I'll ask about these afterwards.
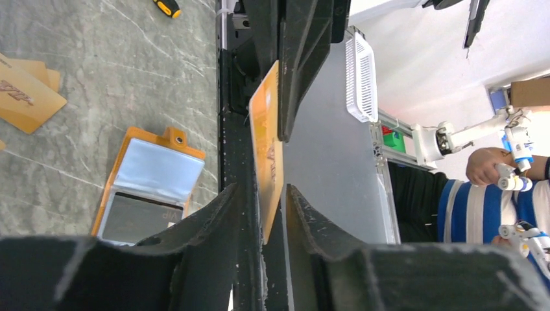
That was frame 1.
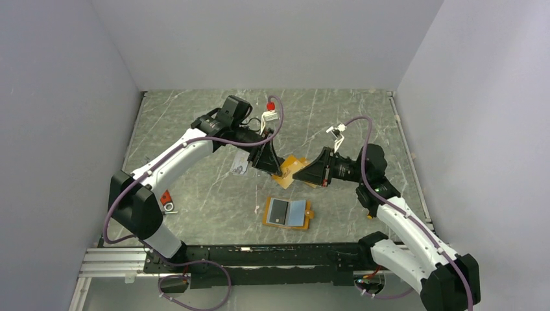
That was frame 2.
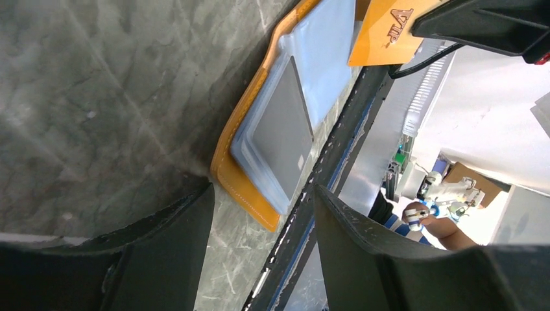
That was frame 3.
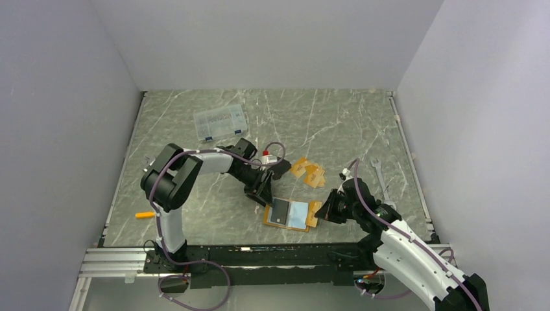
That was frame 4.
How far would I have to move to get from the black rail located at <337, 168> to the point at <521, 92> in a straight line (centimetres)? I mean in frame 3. 133.4
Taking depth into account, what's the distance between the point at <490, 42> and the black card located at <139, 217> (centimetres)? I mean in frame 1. 183.5
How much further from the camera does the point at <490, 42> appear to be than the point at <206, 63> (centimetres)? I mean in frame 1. 98.3
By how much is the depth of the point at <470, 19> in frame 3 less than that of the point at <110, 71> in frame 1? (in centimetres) 17.0
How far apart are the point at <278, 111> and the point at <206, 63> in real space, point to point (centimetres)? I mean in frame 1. 35.6
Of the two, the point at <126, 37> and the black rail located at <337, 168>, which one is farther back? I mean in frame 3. black rail located at <337, 168>
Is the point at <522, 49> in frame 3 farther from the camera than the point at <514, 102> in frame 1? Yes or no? No.
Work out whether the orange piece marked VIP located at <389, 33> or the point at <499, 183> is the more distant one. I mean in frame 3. point at <499, 183>
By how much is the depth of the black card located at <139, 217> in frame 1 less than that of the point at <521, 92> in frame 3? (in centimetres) 85.6
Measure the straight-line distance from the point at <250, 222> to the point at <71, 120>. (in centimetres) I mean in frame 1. 27.5
